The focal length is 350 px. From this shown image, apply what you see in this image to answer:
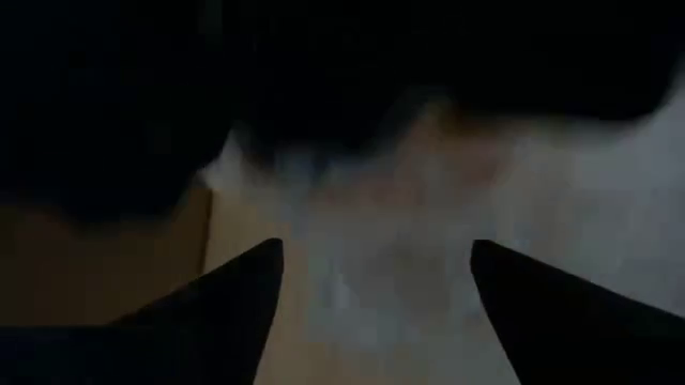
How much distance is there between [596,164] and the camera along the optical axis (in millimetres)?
179

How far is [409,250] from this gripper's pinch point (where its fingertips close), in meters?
0.109

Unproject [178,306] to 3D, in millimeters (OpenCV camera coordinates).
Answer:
(-31, 21, 64)

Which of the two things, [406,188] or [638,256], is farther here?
[406,188]

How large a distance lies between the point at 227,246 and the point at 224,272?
8.65 inches

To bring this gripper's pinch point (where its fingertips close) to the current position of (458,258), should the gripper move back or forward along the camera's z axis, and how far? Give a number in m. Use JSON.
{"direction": "forward", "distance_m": 0.089}

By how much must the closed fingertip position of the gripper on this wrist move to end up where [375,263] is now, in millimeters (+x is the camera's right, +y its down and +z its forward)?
(9, 25, 113)

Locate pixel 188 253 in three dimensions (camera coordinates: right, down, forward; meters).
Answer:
(-0.121, 0.045, 0.267)

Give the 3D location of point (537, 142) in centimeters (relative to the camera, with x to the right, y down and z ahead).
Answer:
(10.9, -3.0, 19.6)

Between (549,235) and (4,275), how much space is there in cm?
27.9

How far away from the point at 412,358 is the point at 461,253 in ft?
0.217

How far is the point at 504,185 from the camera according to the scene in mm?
198

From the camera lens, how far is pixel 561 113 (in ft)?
0.228

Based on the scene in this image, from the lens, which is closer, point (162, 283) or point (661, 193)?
point (661, 193)

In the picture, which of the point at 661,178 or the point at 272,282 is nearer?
the point at 272,282

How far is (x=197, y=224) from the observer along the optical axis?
276mm

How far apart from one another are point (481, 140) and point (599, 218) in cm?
7.5

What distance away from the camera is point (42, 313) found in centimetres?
18.4

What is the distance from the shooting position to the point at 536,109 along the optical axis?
0.071 meters

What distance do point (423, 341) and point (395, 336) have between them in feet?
0.055

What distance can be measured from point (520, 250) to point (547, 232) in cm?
1.6

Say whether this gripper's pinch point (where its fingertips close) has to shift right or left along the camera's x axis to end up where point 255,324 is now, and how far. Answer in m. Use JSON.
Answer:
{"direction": "left", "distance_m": 0.032}

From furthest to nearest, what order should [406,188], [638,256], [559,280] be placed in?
[406,188] → [638,256] → [559,280]

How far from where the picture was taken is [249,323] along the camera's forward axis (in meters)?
0.080

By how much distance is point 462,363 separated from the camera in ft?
0.603

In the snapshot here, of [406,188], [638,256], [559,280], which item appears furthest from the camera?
[406,188]

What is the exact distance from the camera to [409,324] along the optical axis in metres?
0.202
